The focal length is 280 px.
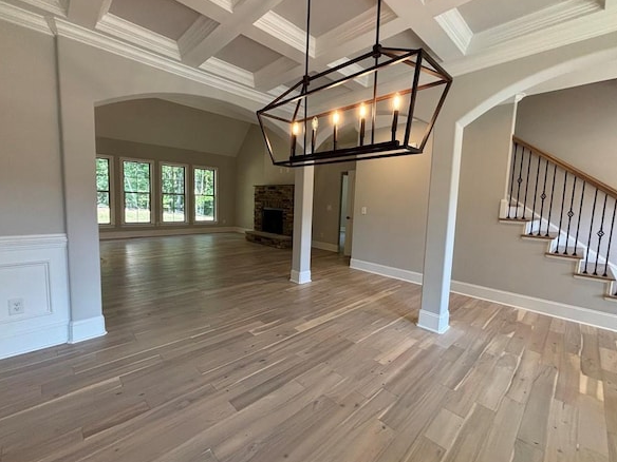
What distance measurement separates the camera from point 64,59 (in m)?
2.27

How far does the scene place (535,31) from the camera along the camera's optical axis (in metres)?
2.26

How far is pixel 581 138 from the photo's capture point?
13.0ft

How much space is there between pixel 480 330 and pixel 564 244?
84.9 inches

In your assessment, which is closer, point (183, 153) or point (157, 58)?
point (157, 58)

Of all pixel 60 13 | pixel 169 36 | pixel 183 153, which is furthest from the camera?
pixel 183 153

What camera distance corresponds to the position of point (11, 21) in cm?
206

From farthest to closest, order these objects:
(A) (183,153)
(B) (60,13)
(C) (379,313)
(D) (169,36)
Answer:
(A) (183,153)
(C) (379,313)
(D) (169,36)
(B) (60,13)

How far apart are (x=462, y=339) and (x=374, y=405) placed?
150 centimetres

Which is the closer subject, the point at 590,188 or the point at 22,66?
the point at 22,66

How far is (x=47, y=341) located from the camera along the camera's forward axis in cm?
243

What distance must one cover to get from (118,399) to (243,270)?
337cm

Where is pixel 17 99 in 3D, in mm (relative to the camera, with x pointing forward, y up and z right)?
(2146, 1063, -2350)

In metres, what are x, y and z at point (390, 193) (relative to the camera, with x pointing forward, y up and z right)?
(5.02, 0.69, 1.48)

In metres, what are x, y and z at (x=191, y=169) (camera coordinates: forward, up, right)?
(9.66, 2.21, -4.17)

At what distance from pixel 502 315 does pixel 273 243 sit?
5639 mm

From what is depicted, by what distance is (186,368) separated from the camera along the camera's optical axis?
7.30ft

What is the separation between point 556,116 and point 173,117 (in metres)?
8.92

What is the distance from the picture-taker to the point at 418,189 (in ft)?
15.3

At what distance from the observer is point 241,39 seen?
262 cm

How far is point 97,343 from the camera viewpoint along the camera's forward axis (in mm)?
2535

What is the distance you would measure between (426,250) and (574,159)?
297cm

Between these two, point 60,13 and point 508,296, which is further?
point 508,296
